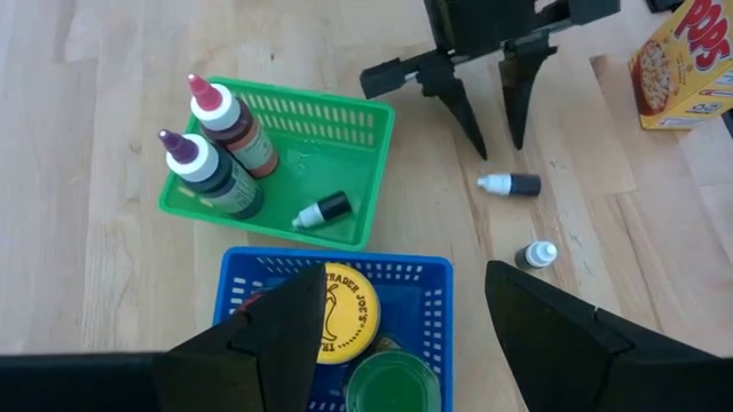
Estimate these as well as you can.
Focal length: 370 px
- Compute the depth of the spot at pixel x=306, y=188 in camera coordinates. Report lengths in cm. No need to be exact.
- 32 cm
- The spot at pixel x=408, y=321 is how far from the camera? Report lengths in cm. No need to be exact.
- 28 cm
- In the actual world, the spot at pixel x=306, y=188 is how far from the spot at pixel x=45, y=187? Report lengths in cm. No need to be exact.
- 24 cm
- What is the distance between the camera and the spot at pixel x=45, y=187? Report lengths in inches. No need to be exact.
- 13 in
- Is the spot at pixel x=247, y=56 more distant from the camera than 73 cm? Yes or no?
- no
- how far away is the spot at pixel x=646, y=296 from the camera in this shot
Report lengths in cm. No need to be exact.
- 28 cm
